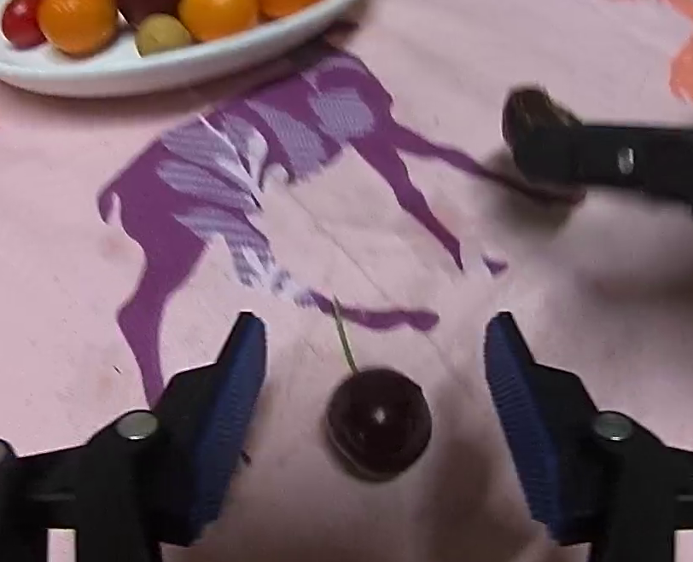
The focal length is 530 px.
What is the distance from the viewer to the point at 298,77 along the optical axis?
0.756ft

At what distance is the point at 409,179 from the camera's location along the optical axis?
20.3 centimetres

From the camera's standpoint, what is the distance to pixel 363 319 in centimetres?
17.1

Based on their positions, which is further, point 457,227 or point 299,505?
point 457,227

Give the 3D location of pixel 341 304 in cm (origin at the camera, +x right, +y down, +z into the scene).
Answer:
(-0.2, 0.8, 17.3)

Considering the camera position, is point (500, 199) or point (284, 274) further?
point (500, 199)

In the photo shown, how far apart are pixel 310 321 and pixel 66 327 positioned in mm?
84

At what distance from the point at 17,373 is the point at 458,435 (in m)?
0.143

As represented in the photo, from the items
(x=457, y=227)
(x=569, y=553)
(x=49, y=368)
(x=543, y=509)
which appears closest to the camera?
(x=543, y=509)

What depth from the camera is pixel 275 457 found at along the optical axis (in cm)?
14.5

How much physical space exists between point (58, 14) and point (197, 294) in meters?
0.160

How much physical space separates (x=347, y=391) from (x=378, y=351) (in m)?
0.033

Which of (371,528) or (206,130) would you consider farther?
(206,130)

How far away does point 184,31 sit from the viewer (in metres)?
0.213

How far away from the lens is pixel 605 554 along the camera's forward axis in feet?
0.172

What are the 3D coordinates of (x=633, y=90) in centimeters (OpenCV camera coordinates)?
(15.4, -9.7, 23.7)

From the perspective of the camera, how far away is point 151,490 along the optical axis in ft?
0.236

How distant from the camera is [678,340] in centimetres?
16.2

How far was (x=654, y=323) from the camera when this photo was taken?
16.6 centimetres

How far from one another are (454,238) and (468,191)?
24 millimetres

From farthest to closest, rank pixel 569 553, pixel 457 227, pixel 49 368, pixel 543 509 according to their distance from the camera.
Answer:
pixel 457 227
pixel 49 368
pixel 569 553
pixel 543 509

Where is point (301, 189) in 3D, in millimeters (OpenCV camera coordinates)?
(-17, -35, 199)

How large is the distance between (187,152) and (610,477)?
7.45 inches
